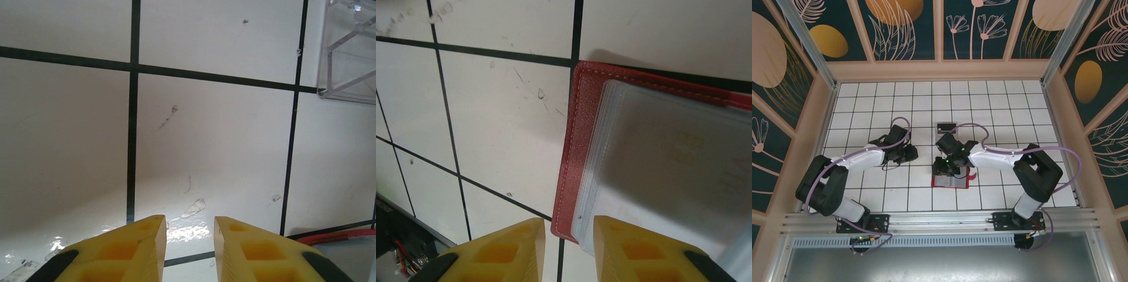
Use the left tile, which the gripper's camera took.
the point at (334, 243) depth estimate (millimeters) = 164
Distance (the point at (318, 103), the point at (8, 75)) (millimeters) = 167
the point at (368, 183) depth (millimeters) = 183
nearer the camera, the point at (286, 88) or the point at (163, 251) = point at (163, 251)
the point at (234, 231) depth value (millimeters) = 77
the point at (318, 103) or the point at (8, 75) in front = point at (8, 75)
